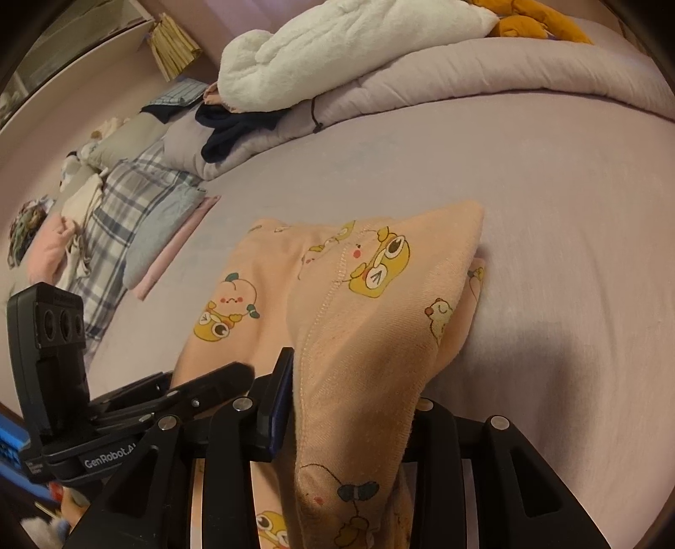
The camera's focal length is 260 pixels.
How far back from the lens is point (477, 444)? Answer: 62 millimetres
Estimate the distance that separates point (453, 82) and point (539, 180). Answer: 210 millimetres
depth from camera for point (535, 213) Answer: 104 millimetres
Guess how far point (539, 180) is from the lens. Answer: 114 millimetres
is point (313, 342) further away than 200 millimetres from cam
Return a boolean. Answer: false
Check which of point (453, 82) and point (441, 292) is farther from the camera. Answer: point (453, 82)
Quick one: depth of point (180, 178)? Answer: 578 millimetres
